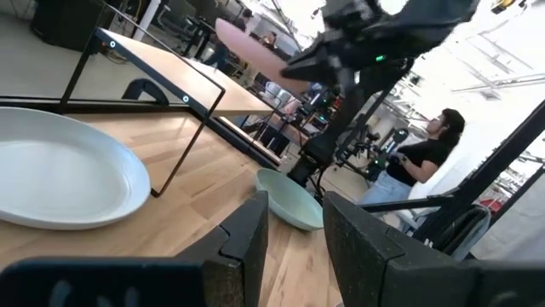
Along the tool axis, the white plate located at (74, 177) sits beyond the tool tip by 203 millimeters.
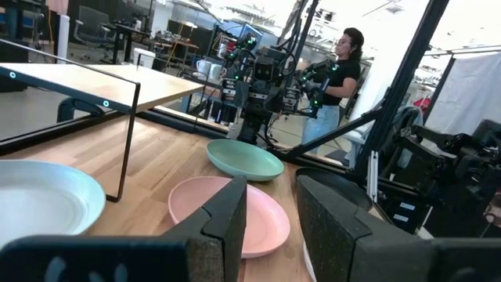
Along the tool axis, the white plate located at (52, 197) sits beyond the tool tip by 202 millimeters.
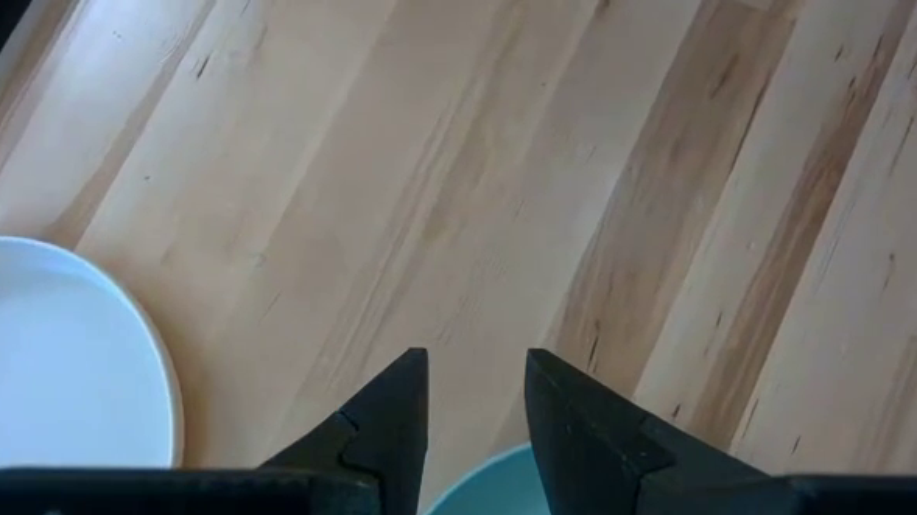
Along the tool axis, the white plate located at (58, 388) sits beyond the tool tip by 107 millimeters.
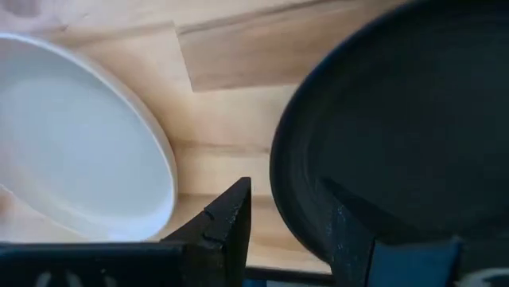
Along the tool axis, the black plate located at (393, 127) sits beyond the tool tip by 48 millimeters.
